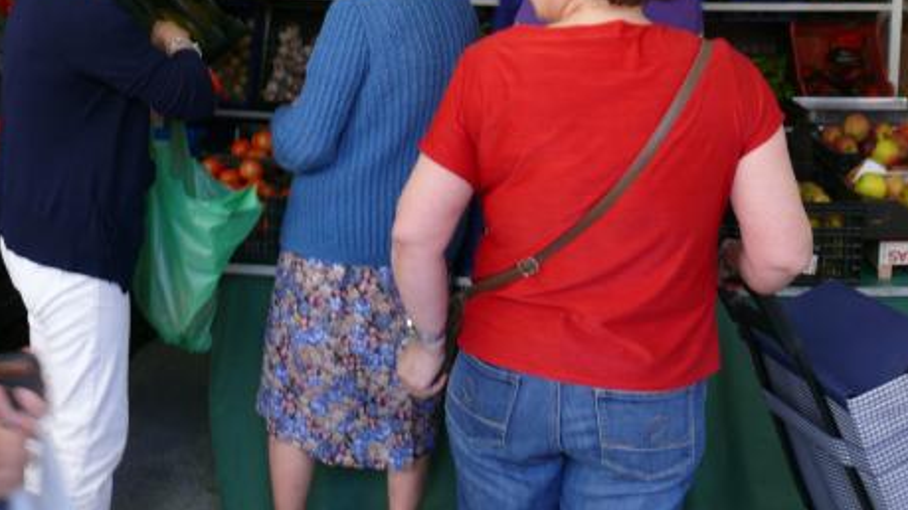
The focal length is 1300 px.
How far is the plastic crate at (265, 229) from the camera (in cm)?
334.8
